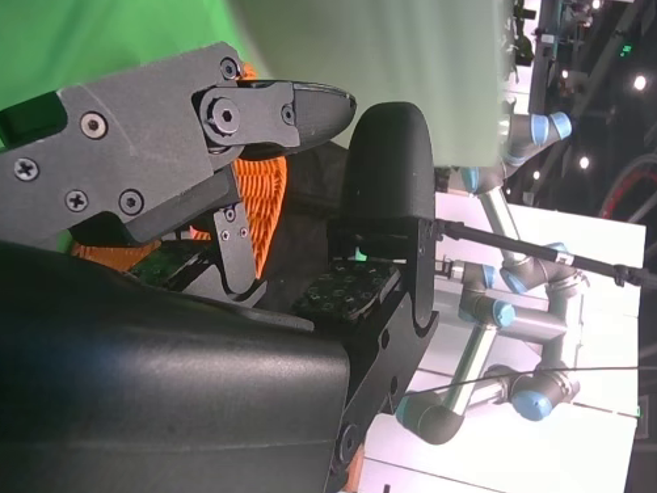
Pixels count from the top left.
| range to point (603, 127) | 4673 millimetres |
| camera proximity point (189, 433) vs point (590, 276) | point (189, 433) |
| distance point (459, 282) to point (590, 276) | 610 millimetres |
